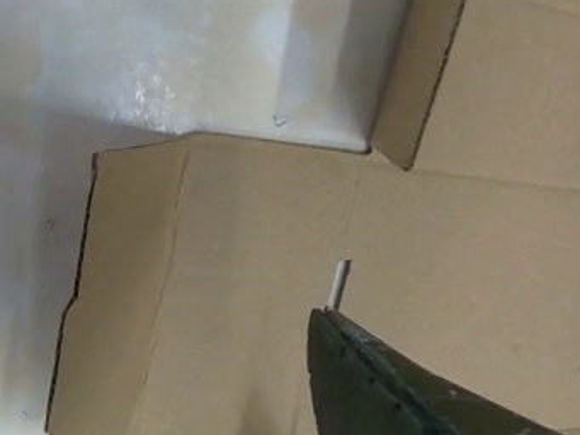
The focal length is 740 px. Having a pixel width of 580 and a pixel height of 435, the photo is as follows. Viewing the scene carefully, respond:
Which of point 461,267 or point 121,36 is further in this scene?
point 461,267

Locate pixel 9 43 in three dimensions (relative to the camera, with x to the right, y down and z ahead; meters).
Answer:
(-0.060, -0.038, 0.150)

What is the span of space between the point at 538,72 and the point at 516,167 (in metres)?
0.028

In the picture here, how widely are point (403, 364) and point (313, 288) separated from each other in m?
0.094

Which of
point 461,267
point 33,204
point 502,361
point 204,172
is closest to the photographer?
point 33,204

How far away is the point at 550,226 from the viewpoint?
0.837 ft

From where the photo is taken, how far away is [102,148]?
0.167m

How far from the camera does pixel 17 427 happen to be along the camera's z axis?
17.6 cm

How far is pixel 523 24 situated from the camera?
0.224m

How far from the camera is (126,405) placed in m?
0.187

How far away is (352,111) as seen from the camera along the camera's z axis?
0.663ft

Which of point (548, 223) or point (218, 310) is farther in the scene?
point (548, 223)

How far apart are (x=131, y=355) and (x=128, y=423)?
0.024 meters

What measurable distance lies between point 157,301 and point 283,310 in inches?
1.54

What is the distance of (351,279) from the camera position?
219 millimetres

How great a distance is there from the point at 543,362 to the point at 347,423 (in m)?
0.168

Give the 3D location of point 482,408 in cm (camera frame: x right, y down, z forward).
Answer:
(2.4, 2.5, 10.3)

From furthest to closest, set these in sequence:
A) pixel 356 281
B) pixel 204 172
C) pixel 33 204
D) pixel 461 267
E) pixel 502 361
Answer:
pixel 502 361
pixel 461 267
pixel 356 281
pixel 204 172
pixel 33 204

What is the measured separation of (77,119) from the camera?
163mm

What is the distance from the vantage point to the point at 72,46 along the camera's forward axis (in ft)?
0.517

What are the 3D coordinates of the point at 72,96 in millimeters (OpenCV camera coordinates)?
(-49, -28, 161)

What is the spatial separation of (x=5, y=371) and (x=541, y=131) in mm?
170

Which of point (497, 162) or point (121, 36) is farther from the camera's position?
point (497, 162)
